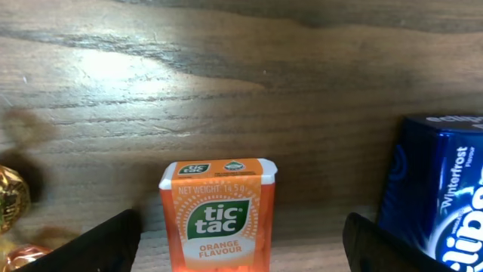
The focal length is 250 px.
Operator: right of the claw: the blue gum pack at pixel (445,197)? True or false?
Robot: True.
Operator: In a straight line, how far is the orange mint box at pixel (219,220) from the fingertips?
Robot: 0.7 inches.
